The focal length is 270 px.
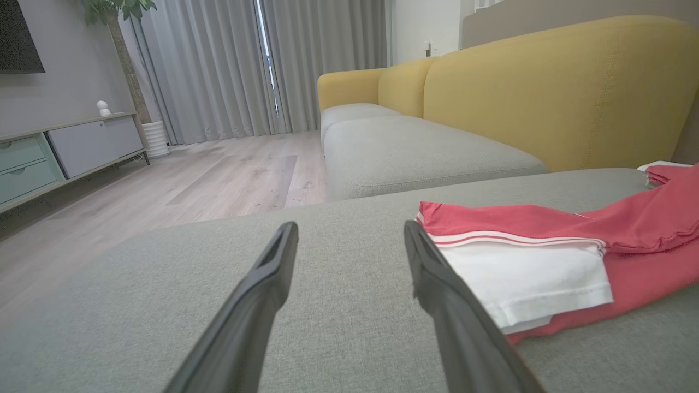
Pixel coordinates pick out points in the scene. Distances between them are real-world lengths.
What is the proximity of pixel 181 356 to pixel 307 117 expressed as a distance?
143.09 inches

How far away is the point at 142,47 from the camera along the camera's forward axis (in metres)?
2.99

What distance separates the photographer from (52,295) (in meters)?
0.30

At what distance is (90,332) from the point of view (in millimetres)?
234

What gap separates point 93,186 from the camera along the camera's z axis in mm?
1997

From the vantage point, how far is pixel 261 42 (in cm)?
314.9

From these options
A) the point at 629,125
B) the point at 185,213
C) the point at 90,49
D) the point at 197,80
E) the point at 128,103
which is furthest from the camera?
the point at 197,80

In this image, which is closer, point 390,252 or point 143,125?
point 390,252

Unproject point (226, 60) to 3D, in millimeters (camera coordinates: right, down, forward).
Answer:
(-1484, -1788, 3180)

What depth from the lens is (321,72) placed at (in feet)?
10.99

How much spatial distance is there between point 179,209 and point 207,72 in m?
2.54

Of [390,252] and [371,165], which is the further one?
[371,165]

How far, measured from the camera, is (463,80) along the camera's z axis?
3.693ft

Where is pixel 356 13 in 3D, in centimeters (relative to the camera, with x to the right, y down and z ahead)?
(8.5, -233.2, 314.1)

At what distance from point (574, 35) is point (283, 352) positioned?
3.086ft

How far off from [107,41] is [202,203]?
249.1 centimetres

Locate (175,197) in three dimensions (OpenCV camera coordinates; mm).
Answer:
(-1074, -62, 1622)

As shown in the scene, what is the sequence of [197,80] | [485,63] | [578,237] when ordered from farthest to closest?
[197,80] > [485,63] > [578,237]

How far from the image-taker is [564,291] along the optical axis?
19.4 cm

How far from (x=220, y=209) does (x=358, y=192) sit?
41.07 inches

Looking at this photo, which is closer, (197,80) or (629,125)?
(629,125)

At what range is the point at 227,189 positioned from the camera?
1.69 metres

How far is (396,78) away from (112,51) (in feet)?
9.44
